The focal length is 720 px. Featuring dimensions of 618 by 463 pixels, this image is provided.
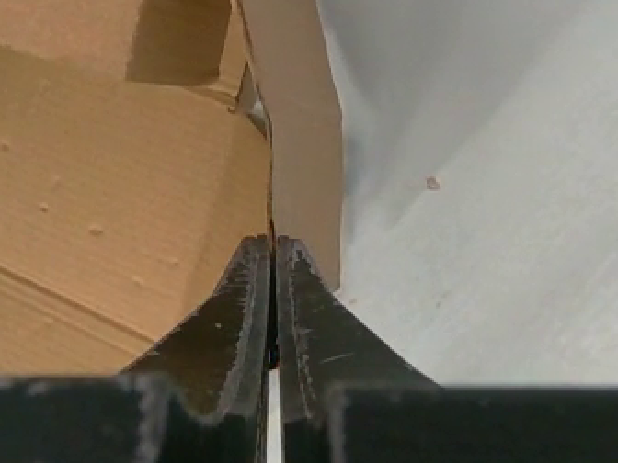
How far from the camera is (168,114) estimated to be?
0.728ft

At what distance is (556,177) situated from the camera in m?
0.205

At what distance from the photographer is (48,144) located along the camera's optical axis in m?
0.232

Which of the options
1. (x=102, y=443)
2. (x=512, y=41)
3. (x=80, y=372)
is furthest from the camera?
(x=80, y=372)

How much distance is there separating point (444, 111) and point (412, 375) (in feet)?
0.456

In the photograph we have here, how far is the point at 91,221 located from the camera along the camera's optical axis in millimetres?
235

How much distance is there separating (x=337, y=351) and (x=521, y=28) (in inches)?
5.54

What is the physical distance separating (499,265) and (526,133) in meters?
0.040

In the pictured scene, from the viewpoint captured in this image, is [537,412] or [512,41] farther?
[512,41]

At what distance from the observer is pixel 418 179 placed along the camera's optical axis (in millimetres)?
215

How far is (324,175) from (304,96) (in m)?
0.026

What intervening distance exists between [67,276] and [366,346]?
17.5cm

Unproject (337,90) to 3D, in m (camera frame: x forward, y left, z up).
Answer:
(0.214, -0.008, 0.042)

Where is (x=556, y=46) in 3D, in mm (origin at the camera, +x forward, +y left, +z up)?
(195, -68, 51)

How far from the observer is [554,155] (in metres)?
0.203

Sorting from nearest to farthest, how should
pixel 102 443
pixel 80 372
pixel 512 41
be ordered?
pixel 102 443, pixel 512 41, pixel 80 372

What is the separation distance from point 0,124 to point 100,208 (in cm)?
4.5

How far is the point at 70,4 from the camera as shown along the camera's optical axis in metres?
0.127

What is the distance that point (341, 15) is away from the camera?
20.8cm

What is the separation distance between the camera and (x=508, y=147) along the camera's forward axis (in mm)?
206

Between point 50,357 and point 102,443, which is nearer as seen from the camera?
point 102,443

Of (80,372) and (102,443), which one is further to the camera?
(80,372)

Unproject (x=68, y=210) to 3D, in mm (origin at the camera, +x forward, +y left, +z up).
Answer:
(236, 80, 7)
